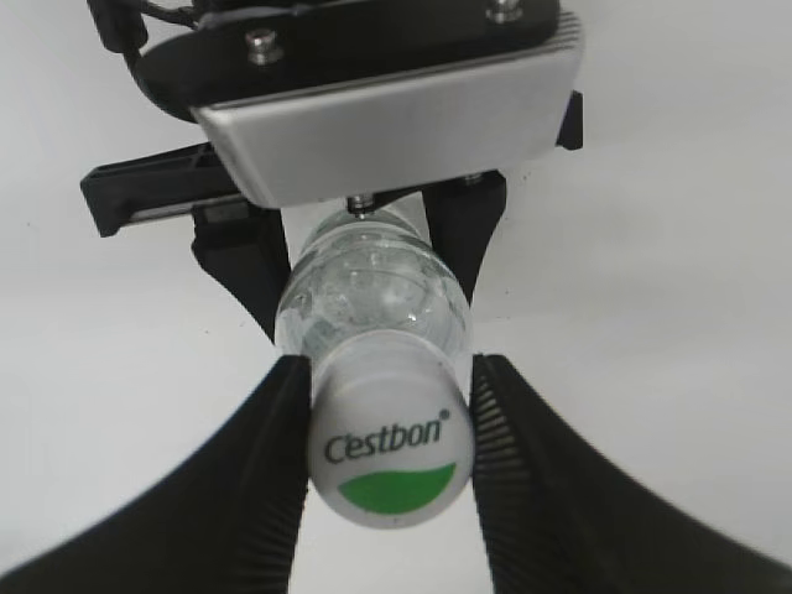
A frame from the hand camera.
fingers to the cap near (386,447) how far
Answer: 2.0cm
